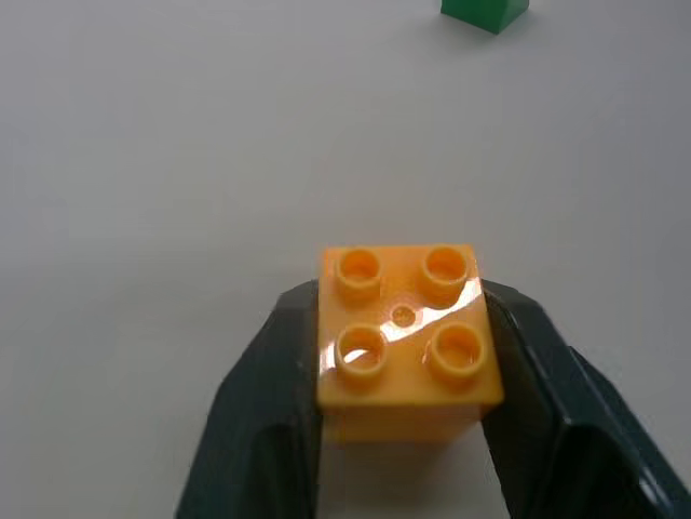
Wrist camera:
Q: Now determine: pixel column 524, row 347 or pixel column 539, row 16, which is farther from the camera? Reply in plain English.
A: Of pixel column 524, row 347 and pixel column 539, row 16, the one farther from the camera is pixel column 539, row 16.
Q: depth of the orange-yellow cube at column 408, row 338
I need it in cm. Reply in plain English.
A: From the look of it, the orange-yellow cube at column 408, row 338 is 7.7 centimetres from the camera.
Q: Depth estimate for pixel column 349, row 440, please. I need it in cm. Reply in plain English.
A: The camera is separated from pixel column 349, row 440 by 8.8 centimetres.
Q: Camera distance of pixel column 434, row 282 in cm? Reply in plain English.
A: Pixel column 434, row 282 lies at roughly 7.8 centimetres from the camera.
